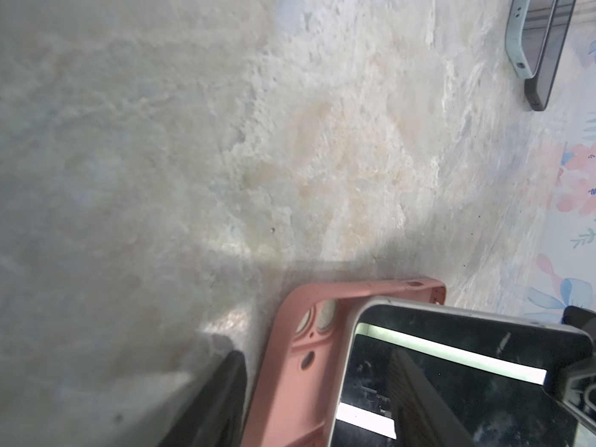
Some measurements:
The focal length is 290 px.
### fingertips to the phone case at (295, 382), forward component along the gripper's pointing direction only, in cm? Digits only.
1.1

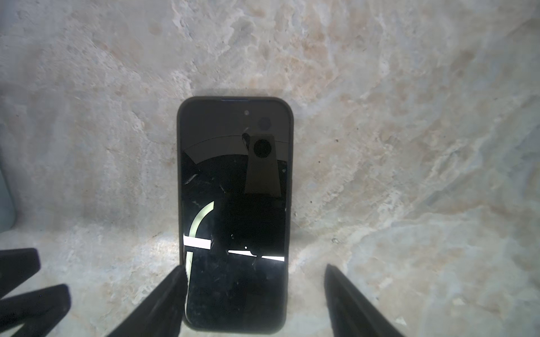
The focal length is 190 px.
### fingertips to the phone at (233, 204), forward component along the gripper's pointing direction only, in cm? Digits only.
4.5

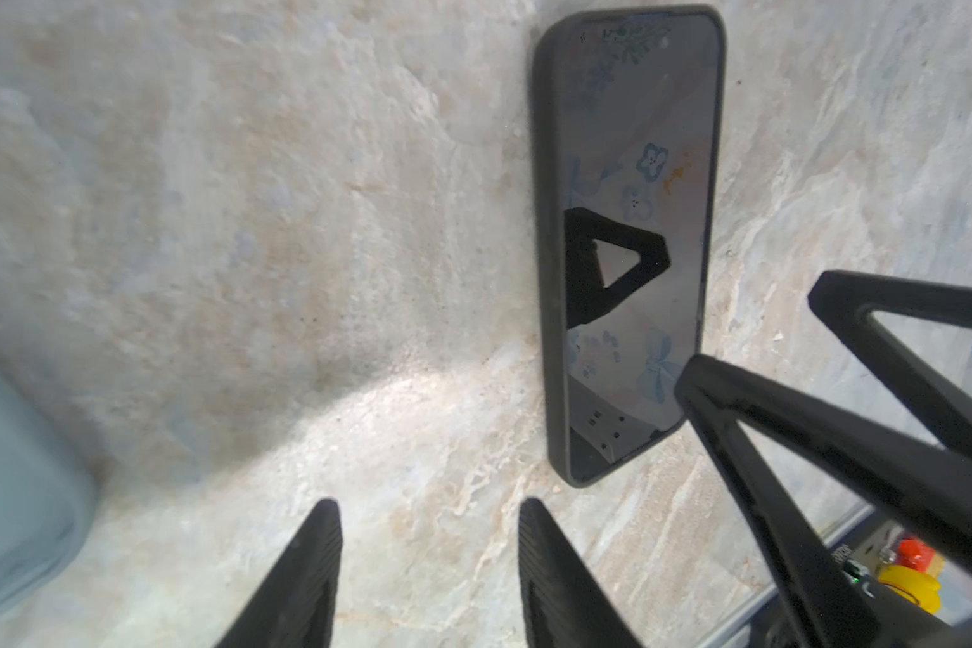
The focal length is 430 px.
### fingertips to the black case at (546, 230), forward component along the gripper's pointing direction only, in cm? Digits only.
6.2

